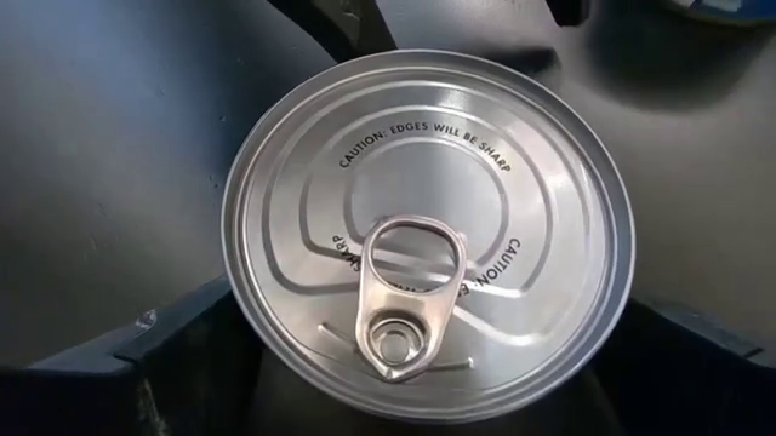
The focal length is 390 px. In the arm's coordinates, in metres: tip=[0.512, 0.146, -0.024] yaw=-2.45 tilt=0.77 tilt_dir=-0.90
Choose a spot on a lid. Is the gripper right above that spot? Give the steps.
Lid: pixel (427, 230)
Spot straight below the gripper: (425, 285)
Error right in the picture: about -0.002 m
Error up in the picture: about 0.005 m
Picture right, in the arm's axes = (cos(yaw), sin(yaw)) = (cos(-2.45), sin(-2.45)) = (-0.770, -0.638)
Picture up, in the arm's axes = (-sin(yaw), cos(yaw)) = (0.638, -0.770)
Move = error right * picture right + error up * picture up = -0.002 * (-0.770, -0.638) + 0.005 * (0.638, -0.770) = (0.005, -0.003) m
Goal = tip + move = (0.512, 0.146) + (0.005, -0.003) = (0.517, 0.143) m
Length of the move = sqrt(0.005^2 + (-0.003)^2) = 0.006 m
Lined up (within 0.02 m)? 0.006 < 0.02, so yes
